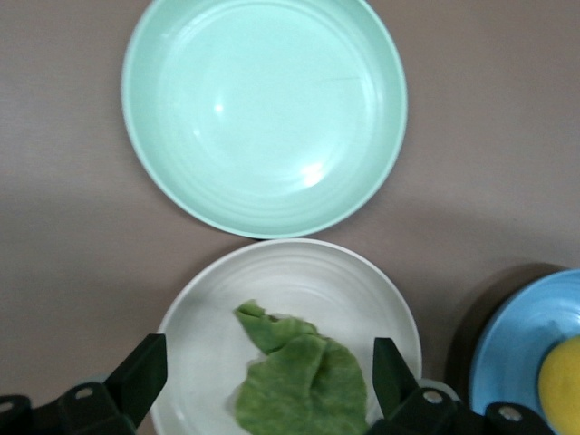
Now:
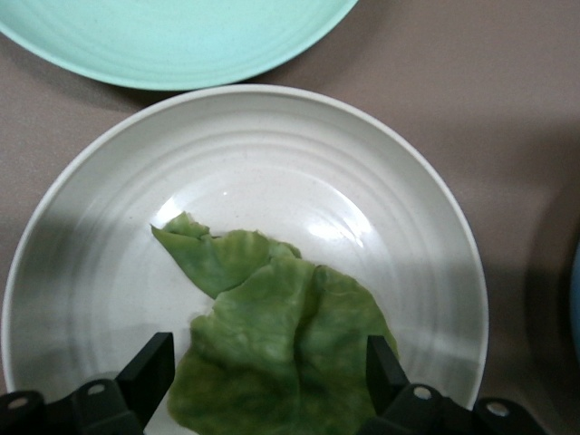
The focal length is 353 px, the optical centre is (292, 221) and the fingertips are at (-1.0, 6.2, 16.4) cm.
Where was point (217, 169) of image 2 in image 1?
[275, 275]
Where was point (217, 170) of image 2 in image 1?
[275, 276]
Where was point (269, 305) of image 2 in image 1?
[299, 364]
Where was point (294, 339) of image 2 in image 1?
[311, 384]
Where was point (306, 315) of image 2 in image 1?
[318, 369]
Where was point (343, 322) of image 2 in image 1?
[338, 374]
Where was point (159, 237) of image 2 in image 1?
[237, 315]
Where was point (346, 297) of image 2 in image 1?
[341, 360]
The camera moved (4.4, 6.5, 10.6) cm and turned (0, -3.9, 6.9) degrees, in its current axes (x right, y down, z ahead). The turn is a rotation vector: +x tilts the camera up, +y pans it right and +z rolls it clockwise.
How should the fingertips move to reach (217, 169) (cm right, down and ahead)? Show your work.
In image 1: (275, 275)
Lens distortion: small
Corrected for the turn = (275, 275) rotated by (0, 3.9, -6.9) degrees = (306, 275)
Shift in y = 275 − 169 = 106 px
Pixels from centre = 275 − 221 = 54 px
Depth = (focal length × move down − pixels from centre × move ahead) ÷ shift = (353 × 6.5 − 54 × 10.6) ÷ 106 = (2294.5 − 572.4) ÷ 106 = 1722.1 ÷ 106 = 16.2 cm
Right of the camera = (x − centre x) × depth ÷ focal length = (217 − 292) × 16.2 ÷ 353 = -3.4 cm
Down from the camera = (y − centre y) × depth ÷ focal length = (169 − 221) × 16.2 ÷ 353 = -2.4 cm
Offset = (right, down, depth) − fingertips = (-3.4, -2.4, 16.2) − (-1.0, 6.2, 16.4) = (-2.4, -8.6, -0.2) cm
Between the fingers? no
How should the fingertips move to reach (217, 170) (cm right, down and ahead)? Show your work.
In image 1: (275, 276)
Lens distortion: small
Corrected for the turn = (275, 276) rotated by (0, 3.9, -6.9) degrees = (306, 276)
Shift in y = 276 − 170 = 106 px
Pixels from centre = 276 − 221 = 55 px
Depth = (focal length × move down − pixels from centre × move ahead) ÷ shift = (353 × 6.5 − 55 × 10.6) ÷ 106 = (2294.5 − 583) ÷ 106 = 1711.5 ÷ 106 = 16.1 cm
Right of the camera = (x − centre x) × depth ÷ focal length = (217 − 292) × 16.1 ÷ 353 = -3.4 cm
Down from the camera = (y − centre y) × depth ÷ focal length = (170 − 221) × 16.1 ÷ 353 = -2.3 cm
Offset = (right, down, depth) − fingertips = (-3.4, -2.3, 16.1) − (-1.0, 6.2, 16.4) = (-2.4, -8.5, -0.3) cm
Between the fingers? no
